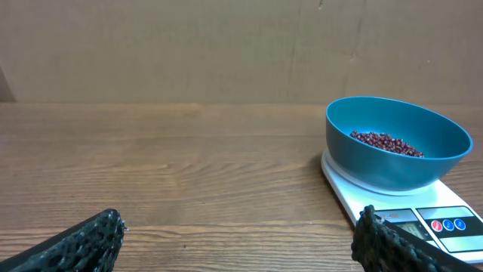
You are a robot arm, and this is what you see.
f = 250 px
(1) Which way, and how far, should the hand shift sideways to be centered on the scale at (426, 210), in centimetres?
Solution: 22.5 centimetres right.
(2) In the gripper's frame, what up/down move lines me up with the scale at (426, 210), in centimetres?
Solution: 13.8 centimetres down.
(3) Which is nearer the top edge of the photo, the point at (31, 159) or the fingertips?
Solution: The point at (31, 159).
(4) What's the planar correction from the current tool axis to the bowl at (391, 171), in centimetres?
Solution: 16.7 centimetres right; 8.2 centimetres down.
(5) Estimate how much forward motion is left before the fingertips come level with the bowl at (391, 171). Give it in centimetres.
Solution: 15.7 centimetres.
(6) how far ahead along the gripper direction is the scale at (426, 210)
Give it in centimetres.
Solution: 15.6 centimetres.
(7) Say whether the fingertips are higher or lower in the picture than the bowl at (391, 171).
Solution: Lower.
